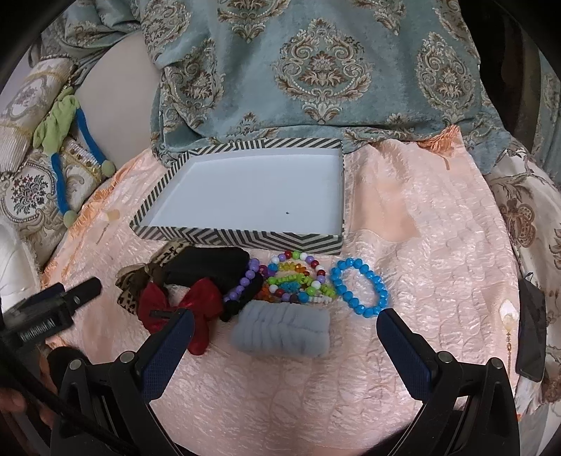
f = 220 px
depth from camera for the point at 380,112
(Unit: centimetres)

Estimated at 35.8 centimetres.

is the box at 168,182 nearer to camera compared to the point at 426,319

Nope

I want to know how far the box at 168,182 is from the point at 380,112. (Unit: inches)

About 18.2 inches apart.

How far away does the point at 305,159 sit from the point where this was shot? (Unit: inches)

14.7 inches or so.

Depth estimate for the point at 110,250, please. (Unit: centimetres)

Roughly 29.8 centimetres from the viewpoint.

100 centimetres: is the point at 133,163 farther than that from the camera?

Nope

